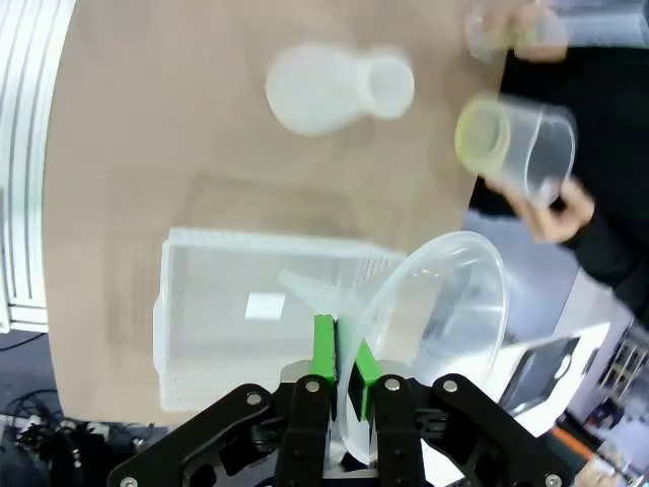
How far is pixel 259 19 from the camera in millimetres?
340

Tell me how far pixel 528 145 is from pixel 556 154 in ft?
0.242

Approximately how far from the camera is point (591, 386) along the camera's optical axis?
4135 millimetres

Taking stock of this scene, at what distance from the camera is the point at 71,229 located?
33.2cm

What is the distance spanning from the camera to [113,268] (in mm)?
368

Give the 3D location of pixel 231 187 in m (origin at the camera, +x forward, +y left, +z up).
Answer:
(0.399, 0.107, 0.071)

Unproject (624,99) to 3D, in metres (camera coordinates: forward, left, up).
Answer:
(0.357, -0.416, 0.210)

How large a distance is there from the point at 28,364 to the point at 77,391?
1.195 metres

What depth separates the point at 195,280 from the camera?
1.374ft

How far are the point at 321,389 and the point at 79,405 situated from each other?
487mm

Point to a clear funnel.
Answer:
(436,304)

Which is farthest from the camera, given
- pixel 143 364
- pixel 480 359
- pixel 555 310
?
pixel 555 310

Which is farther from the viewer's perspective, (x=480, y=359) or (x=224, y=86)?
(x=224, y=86)

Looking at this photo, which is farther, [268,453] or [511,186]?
[511,186]

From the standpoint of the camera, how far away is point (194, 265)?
412mm

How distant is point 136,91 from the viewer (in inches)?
12.46

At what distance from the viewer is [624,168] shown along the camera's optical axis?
1.235 ft

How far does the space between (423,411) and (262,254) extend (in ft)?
1.193
